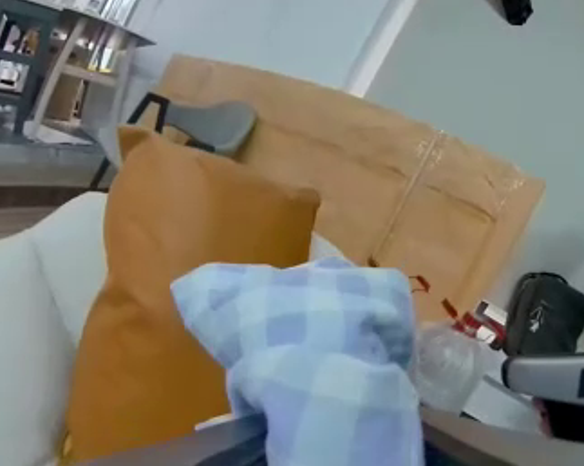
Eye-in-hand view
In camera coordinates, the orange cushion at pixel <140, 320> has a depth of 29.3 cm.
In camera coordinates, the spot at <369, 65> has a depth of 108.2 cm.
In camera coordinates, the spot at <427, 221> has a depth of 85.7 cm.
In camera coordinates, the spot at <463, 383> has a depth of 57.5 cm.
